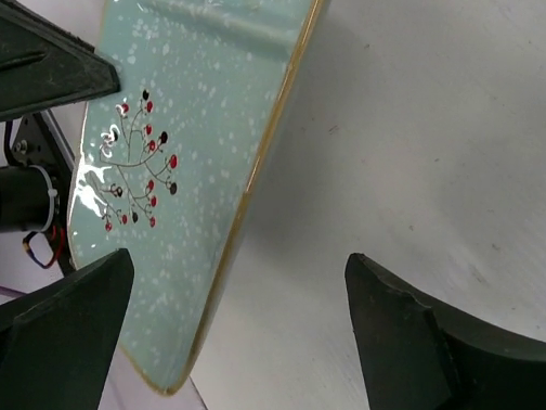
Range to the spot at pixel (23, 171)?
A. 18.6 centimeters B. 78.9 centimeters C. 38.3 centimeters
C
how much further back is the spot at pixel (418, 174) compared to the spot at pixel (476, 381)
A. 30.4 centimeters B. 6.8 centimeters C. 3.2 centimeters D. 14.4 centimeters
D
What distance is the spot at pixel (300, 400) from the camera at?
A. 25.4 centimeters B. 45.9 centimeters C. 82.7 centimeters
A
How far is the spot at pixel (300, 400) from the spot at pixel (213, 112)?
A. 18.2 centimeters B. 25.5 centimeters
A
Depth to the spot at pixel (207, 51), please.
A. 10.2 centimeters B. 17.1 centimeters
B
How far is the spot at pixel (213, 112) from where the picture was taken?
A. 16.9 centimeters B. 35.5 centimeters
A
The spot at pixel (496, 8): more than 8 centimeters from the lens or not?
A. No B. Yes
B
